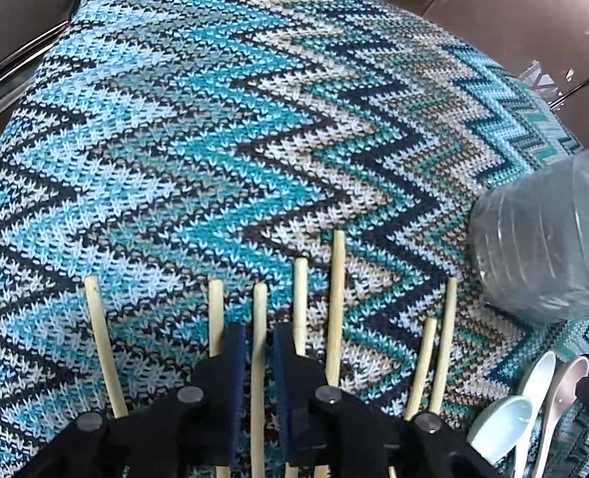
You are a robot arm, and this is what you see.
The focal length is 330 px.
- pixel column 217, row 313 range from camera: 121 mm
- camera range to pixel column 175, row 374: 113 mm
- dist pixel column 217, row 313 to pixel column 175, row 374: 30 mm
